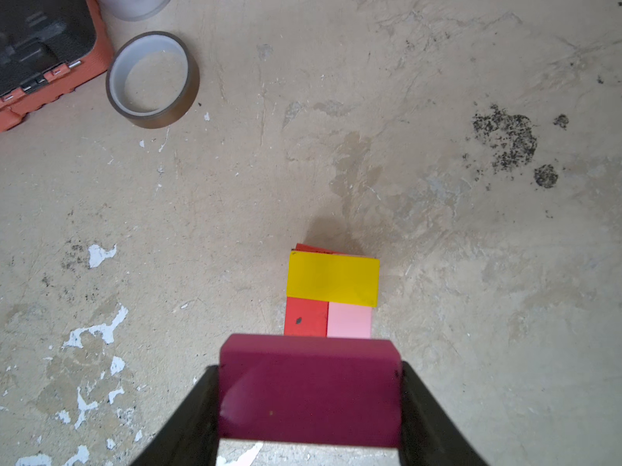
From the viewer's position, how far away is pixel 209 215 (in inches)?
9.61

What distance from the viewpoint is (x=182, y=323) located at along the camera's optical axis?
23.2cm

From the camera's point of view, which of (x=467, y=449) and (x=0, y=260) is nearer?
(x=467, y=449)

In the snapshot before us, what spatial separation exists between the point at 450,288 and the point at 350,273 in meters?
0.104

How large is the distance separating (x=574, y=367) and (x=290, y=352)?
24.7cm

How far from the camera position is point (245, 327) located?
22.7 centimetres

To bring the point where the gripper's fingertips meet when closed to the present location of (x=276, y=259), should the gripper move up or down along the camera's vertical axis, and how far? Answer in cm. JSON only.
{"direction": "up", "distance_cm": 2.8}

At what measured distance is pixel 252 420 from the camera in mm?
78

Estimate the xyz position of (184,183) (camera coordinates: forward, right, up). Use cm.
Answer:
(25.1, -12.3, 4.5)

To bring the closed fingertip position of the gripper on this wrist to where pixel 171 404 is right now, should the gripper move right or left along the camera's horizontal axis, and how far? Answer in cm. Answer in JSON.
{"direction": "left", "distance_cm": 11.7}

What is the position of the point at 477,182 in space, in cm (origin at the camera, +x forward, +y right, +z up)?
(22.8, 14.1, 4.0)

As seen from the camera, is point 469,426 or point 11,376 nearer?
point 469,426

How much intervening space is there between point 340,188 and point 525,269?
0.524 feet

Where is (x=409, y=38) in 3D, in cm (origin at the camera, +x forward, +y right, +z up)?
(25.4, 9.4, 17.4)

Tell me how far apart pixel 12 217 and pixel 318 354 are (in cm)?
36.6

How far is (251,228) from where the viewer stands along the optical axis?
23.9 centimetres

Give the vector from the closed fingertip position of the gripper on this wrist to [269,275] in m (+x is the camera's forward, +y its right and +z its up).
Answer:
(0.137, -0.033, 0.015)

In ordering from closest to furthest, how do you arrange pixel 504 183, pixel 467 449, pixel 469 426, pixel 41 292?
pixel 467 449, pixel 469 426, pixel 504 183, pixel 41 292

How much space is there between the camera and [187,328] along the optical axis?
9.09 inches

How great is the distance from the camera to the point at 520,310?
0.212 metres

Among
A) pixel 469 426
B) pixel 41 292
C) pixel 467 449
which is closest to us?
pixel 467 449

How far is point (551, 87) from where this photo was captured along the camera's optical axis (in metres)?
0.235

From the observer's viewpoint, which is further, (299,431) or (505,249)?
(505,249)

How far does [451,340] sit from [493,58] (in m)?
0.238

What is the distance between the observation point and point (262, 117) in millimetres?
254

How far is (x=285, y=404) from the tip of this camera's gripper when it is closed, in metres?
0.017

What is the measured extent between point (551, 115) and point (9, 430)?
54.9 cm
